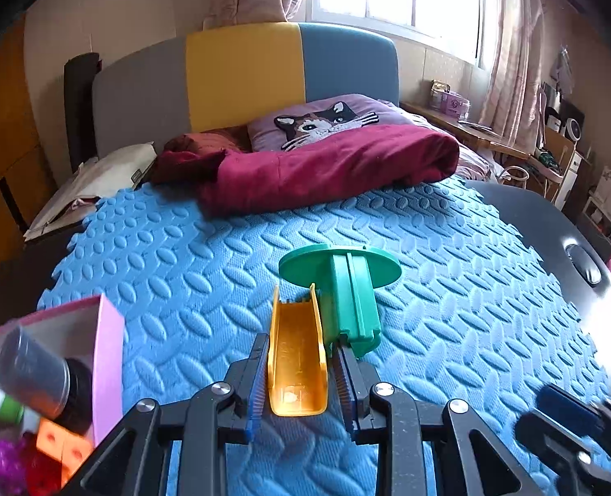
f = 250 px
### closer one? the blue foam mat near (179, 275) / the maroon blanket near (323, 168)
blue foam mat

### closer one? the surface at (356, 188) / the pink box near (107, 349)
pink box near (107, 349)

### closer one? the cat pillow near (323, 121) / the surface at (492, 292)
surface at (492, 292)

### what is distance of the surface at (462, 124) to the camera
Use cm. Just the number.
86.7

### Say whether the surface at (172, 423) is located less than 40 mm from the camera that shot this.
No.

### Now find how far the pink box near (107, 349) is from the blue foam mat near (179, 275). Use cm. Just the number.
8.2

